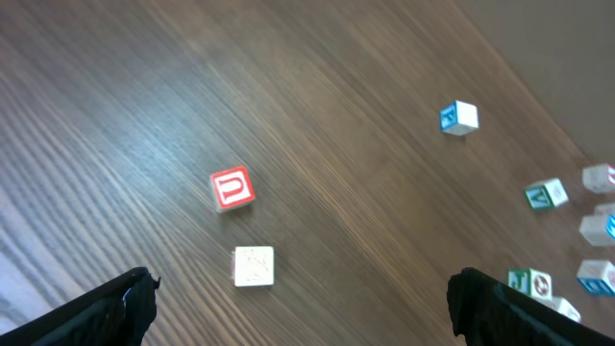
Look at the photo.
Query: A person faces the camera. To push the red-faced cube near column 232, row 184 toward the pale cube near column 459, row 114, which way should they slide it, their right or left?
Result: Left.
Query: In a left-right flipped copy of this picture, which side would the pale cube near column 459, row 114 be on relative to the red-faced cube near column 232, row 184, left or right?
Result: Left.
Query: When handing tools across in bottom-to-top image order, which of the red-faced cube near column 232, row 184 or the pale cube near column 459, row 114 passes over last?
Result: The pale cube.
